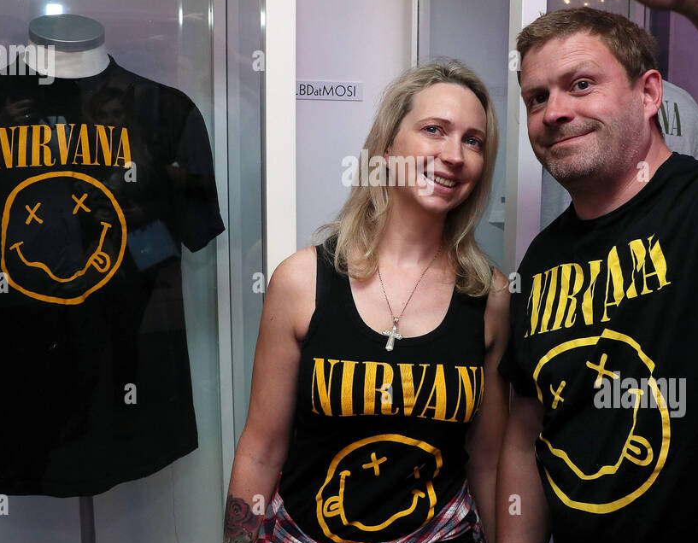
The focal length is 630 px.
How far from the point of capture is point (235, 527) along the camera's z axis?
1313 millimetres

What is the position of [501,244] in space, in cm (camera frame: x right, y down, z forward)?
(38, -7, 156)

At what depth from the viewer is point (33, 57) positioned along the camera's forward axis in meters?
1.28

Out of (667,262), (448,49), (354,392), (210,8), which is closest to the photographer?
(667,262)

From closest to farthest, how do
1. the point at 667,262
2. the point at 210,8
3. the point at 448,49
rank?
the point at 667,262, the point at 210,8, the point at 448,49

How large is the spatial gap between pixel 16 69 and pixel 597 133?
3.73 feet

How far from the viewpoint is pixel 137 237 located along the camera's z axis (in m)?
1.38

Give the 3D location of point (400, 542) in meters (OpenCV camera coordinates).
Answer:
(0.09, 0.48, 1.16)

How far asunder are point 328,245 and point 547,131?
0.50 metres

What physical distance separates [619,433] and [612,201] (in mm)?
382

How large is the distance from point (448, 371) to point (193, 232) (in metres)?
0.65

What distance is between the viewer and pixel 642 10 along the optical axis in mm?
1379

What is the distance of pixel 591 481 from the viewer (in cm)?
103

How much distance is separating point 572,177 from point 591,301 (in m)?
0.21

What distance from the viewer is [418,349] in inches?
45.7

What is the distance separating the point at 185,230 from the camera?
1.42 meters

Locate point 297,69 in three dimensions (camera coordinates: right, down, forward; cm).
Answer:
(-16, -65, 197)

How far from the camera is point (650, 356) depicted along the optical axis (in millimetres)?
956

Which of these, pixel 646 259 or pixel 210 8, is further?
pixel 210 8

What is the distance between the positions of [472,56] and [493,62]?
0.10m

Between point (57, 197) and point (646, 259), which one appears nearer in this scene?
point (646, 259)

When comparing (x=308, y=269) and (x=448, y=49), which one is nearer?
(x=308, y=269)

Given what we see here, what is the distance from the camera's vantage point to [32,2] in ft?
4.21
